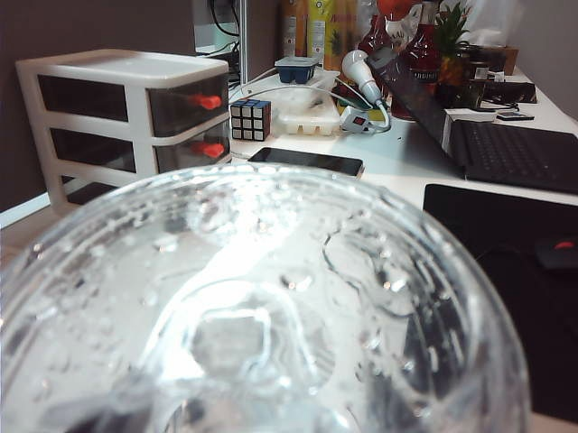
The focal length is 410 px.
point 6,185 camera depth ... 39.9 cm
range to point 502,150 ... 66.9 cm
spatial distance point 484,133 to point 159,98 ... 60.5 cm
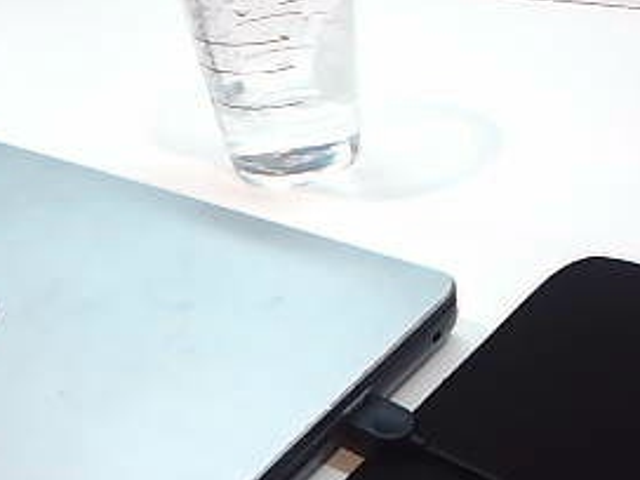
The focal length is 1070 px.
point 245,462 camera depth ... 31.4 cm
range to point 67,252 ... 43.4 cm
spatial distance point 67,252 to point 67,140 ... 16.5 cm
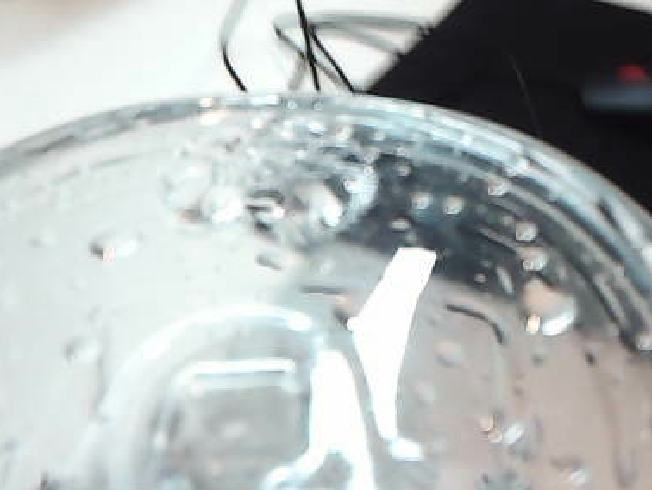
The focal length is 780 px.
point 73,43 camera depth ... 43.5 cm
range to point 383,408 ... 24.2 cm
spatial distance point 540,104 to point 383,408 ... 23.7 cm
